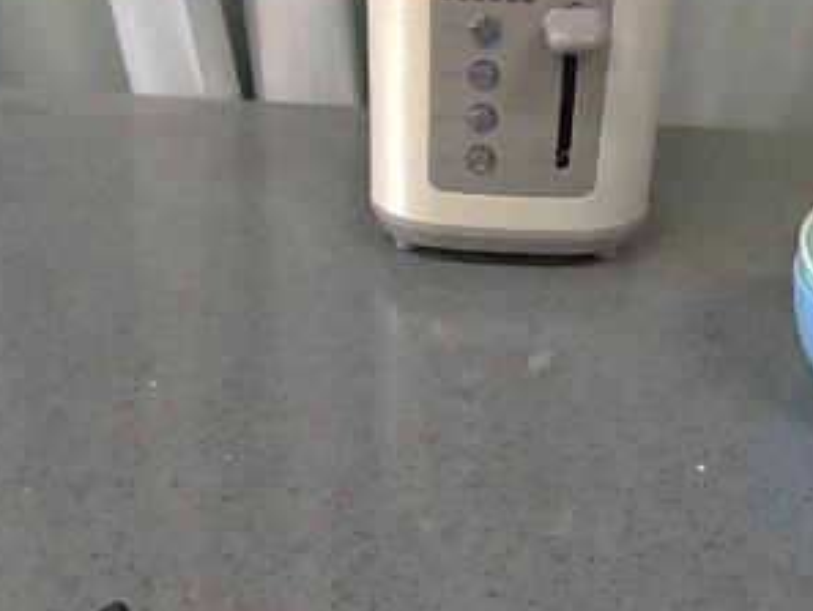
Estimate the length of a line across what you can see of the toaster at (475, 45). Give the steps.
Real size ≈ 14.0 cm
Opposite edges: (370, 41), (663, 54)
Apparent size = √((663 - 370)² + (54 - 41)²) = 293 px
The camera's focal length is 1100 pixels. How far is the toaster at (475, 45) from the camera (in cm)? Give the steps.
Depth = focal length × real size / apparent size = 1100 × 14.0 / 293 = 52.6 cm
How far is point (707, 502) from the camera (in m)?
0.41
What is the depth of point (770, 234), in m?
0.63
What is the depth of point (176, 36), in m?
0.78
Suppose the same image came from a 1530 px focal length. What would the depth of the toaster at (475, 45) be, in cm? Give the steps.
Depth = focal length × real size / apparent size = 1530 × 14.0 / 293 = 73.1 cm
